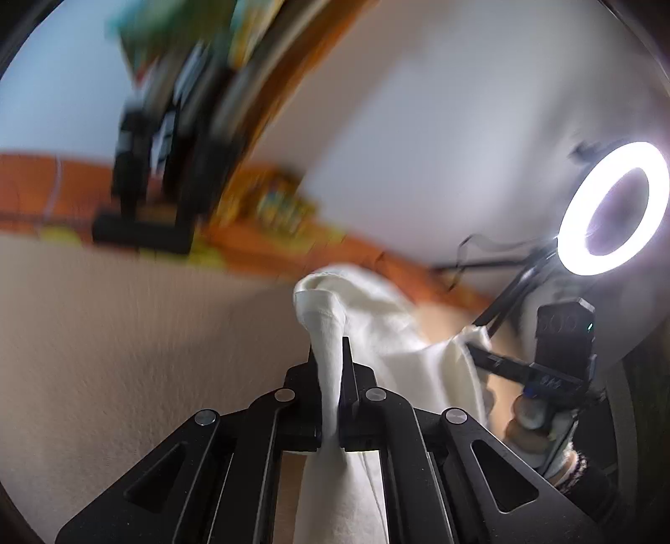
the surface at 295,193 depth value:
0.23 m
distance from camera to the surface at 456,175:
0.26 m
the surface at 231,276 vs the surface at 439,202 nearer:
the surface at 231,276
straight-line distance the surface at 510,368 to the surface at 456,175:
0.22 m
distant one of the surface at 510,368, the surface at 239,165:
the surface at 510,368
